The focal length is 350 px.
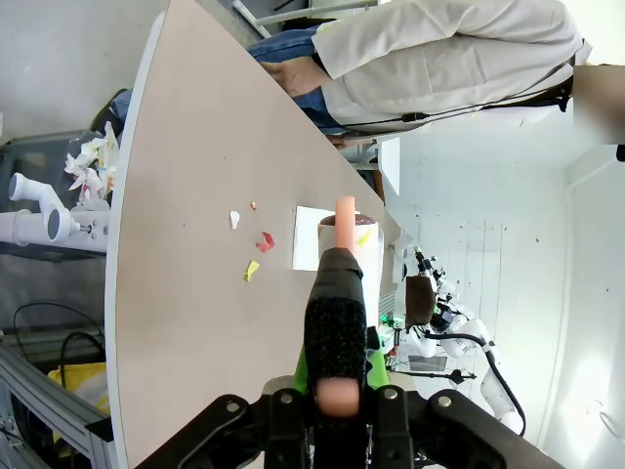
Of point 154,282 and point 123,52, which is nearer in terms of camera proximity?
point 154,282

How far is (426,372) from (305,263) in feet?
8.92

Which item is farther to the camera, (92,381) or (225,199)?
(92,381)

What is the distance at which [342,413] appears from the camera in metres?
0.10

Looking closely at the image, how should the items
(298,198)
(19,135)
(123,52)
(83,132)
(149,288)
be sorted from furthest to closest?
(123,52) → (19,135) → (83,132) → (298,198) → (149,288)

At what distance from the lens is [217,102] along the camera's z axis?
1.147 ft

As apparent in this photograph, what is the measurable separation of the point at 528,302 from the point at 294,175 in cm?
367.4

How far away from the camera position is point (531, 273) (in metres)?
3.28

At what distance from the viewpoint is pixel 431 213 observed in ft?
12.49

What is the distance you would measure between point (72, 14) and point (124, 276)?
43.13 inches

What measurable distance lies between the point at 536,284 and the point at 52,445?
402.7 cm

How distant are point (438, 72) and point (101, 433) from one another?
909mm

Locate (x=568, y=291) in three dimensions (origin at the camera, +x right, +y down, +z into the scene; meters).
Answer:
(2.734, 0.551, 3.061)

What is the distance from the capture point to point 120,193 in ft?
0.81

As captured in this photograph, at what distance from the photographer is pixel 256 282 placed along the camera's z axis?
1.485 ft

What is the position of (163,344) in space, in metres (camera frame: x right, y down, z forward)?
(-0.134, 0.094, 0.292)

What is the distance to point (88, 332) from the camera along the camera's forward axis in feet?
2.98

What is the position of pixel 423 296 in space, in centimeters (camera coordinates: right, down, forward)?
(35.2, 18.0, 108.1)

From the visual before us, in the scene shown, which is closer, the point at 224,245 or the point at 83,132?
the point at 224,245

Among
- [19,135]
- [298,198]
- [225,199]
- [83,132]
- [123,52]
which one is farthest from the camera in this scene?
[123,52]

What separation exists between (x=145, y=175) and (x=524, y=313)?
3954mm

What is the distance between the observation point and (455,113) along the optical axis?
0.77 metres

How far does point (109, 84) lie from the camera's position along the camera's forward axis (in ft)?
3.24
